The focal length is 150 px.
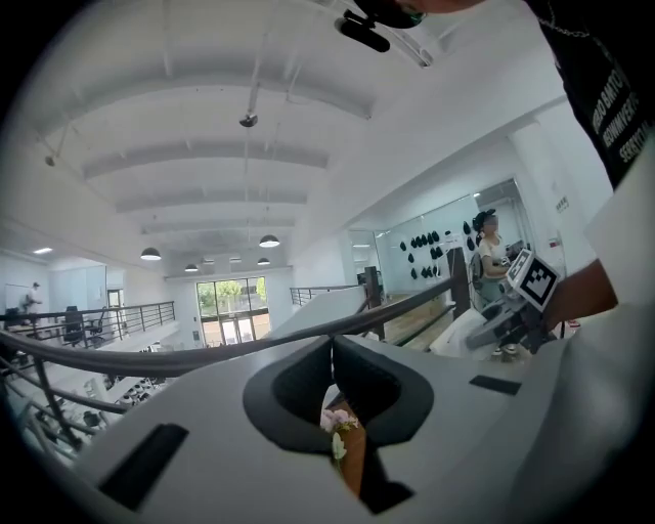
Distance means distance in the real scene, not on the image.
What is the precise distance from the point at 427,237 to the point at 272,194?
4.106m

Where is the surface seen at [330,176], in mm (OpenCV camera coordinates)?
(48, -1865, 3149)

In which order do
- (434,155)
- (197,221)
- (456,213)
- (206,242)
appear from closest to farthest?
(434,155) → (456,213) → (197,221) → (206,242)

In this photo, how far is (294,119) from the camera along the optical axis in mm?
1947

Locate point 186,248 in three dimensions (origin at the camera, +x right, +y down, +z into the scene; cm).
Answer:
(-556.9, -51.2, 484.8)

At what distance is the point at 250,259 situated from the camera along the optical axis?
5.778m

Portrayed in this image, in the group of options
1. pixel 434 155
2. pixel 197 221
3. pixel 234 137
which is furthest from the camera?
pixel 197 221

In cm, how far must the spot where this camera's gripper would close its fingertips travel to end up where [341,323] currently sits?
53.9

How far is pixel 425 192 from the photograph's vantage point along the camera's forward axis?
2398 mm

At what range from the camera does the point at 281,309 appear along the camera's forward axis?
614.5cm

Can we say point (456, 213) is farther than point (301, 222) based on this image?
No

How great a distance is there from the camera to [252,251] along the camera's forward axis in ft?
19.042

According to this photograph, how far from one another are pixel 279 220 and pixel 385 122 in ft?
14.685

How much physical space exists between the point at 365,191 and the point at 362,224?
5.350 ft

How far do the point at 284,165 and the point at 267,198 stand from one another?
3.763 feet

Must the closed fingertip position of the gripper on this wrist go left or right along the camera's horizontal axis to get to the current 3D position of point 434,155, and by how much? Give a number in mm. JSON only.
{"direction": "right", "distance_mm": 1108}

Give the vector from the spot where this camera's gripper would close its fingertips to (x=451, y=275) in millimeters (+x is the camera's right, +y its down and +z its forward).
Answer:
(1175, 87, 1132)

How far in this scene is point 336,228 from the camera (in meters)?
3.151

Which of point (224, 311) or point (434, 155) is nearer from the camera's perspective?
point (434, 155)

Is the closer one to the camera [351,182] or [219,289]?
[351,182]

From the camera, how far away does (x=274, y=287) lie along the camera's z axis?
612.6 centimetres

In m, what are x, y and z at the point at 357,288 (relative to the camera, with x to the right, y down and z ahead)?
(0.472, 0.428, 2.398)

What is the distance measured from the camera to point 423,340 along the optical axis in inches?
85.32

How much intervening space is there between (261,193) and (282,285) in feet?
12.291

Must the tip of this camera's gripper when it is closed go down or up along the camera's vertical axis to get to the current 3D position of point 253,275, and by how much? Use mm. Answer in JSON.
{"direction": "down", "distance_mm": 534}

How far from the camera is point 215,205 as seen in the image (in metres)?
3.547

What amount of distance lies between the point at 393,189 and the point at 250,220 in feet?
14.992
